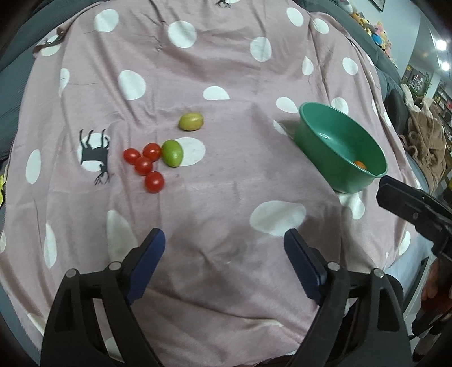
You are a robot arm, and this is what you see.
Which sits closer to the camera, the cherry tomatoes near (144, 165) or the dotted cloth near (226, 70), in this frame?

the cherry tomatoes

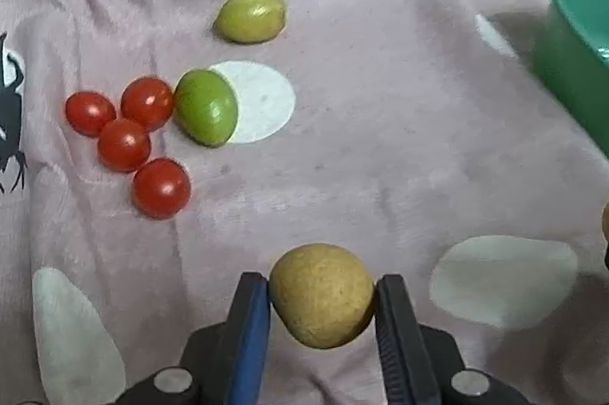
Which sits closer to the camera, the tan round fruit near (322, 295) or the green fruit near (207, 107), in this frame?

the tan round fruit

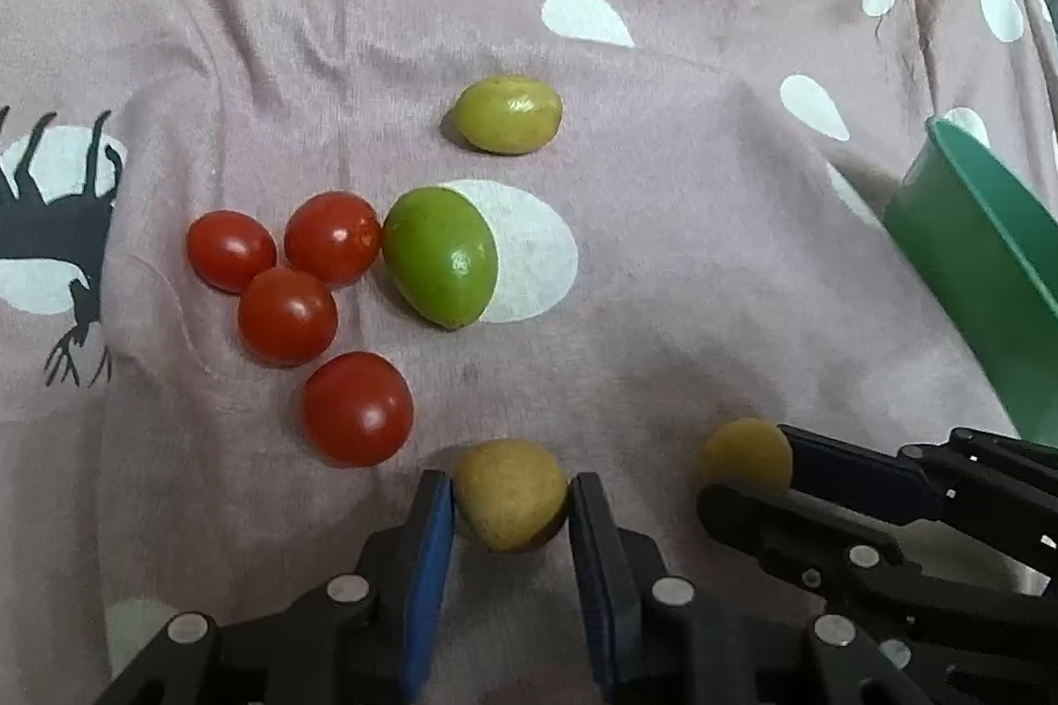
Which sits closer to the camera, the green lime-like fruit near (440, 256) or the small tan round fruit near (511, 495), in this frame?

the small tan round fruit

